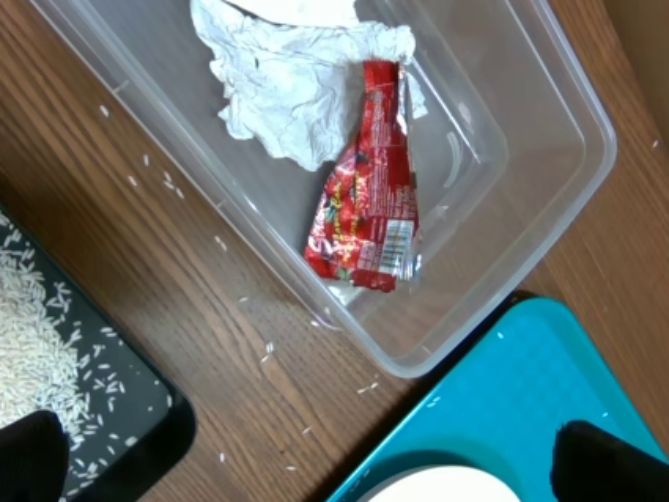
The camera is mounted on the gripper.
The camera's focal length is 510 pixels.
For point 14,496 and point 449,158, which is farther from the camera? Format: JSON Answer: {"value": "point 449,158"}
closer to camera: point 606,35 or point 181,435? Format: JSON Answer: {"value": "point 181,435"}
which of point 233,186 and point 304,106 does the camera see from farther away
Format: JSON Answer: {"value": "point 304,106"}
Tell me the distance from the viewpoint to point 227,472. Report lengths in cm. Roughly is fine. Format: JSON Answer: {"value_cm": 32}
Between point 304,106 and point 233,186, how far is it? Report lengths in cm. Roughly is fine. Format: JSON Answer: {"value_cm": 10}
